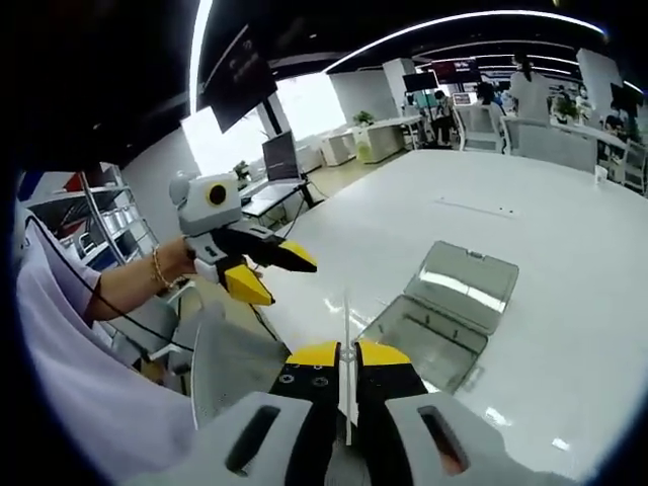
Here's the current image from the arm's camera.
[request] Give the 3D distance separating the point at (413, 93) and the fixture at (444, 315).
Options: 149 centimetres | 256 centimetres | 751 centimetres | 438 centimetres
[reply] 438 centimetres
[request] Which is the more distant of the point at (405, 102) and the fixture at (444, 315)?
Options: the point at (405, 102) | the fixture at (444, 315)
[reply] the point at (405, 102)
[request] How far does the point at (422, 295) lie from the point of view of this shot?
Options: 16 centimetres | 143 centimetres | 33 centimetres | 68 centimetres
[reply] 33 centimetres
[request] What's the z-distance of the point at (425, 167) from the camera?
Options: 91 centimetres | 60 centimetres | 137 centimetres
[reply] 91 centimetres
